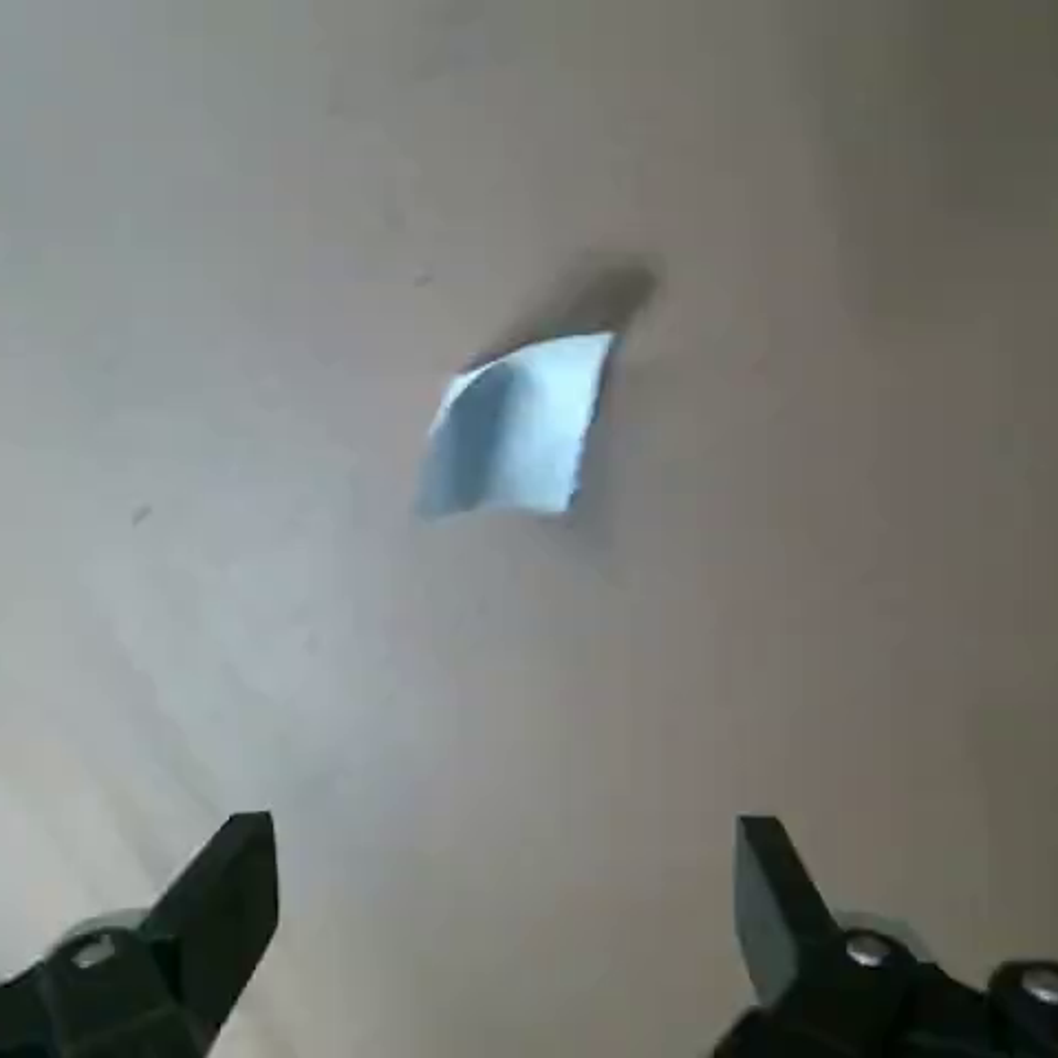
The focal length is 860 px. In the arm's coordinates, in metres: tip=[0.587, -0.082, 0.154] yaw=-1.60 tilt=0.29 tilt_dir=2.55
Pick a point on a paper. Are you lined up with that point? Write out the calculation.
Paper: pixel (508, 430)
Spot straight below the gripper: (603, 535)
Error right in the image ≈ -0.031 m
Error up in the image ≈ 0.037 m
Image right, in the arm's axes = (cos(yaw), sin(yaw)) = (cos(-1.60), sin(-1.60)) = (-0.029, -1.000)
Image up, in the arm's axes = (-sin(yaw), cos(yaw)) = (1.000, -0.029)
Move = error right × image right + error up × image up = -0.031 × (-0.029, -1.000) + 0.037 × (1.000, -0.029) = (0.038, 0.030) m
New position = tip + move = (0.587, -0.082) + (0.038, 0.030) = (0.625, -0.052) m
Distance to move = √(0.038² + 0.030²) = 0.048 m
Lined up (within 0.02 m)? 0.048 ≥ 0.02, so no
